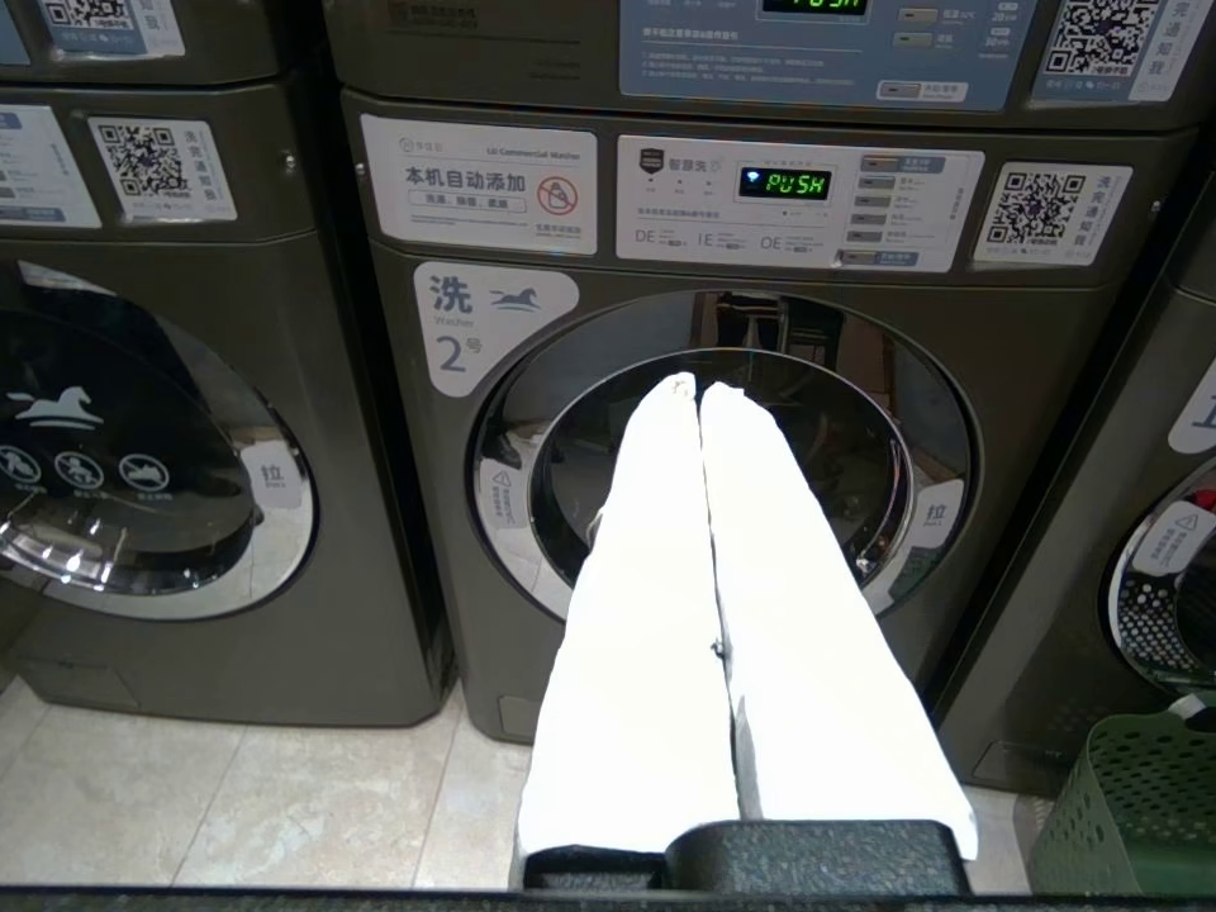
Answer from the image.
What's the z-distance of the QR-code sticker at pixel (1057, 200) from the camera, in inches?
It's about 25.8 inches away.
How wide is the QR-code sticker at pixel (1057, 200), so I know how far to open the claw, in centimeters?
10.2 centimeters, roughly.
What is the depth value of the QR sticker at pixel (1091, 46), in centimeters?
That's 57.6 centimeters.
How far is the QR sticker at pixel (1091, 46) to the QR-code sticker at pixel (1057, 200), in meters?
I'd say 0.116 meters.
